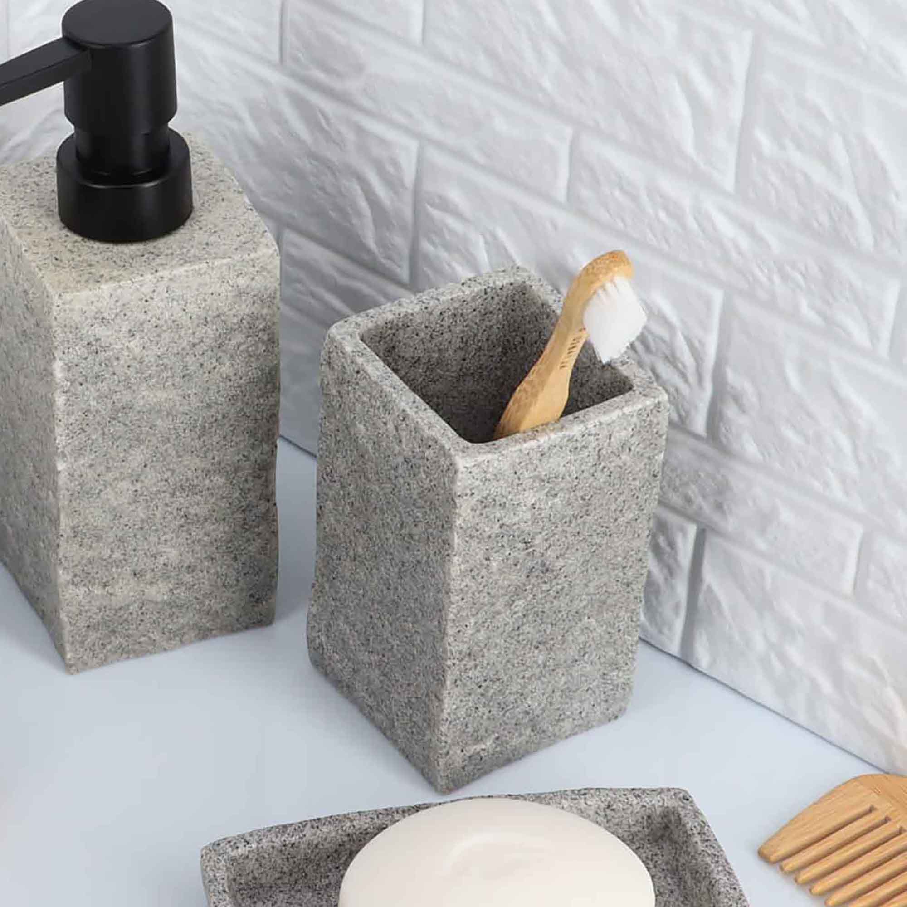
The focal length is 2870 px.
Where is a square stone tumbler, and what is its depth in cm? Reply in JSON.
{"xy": [479, 529], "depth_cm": 79.1}
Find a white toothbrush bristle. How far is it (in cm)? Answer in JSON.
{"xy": [613, 318], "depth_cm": 76.9}
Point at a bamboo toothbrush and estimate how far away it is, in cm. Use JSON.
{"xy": [576, 322], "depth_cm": 78.4}
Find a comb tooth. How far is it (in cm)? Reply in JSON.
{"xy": [817, 822], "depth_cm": 82.7}
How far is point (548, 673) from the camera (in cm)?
84.2
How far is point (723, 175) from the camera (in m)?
0.805
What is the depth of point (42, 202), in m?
0.849
